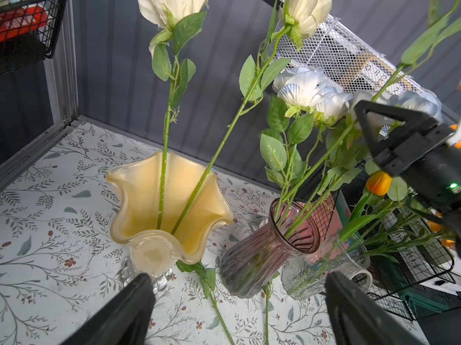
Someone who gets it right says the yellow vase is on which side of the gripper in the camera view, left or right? Left.
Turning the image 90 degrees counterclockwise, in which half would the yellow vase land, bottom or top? Bottom.
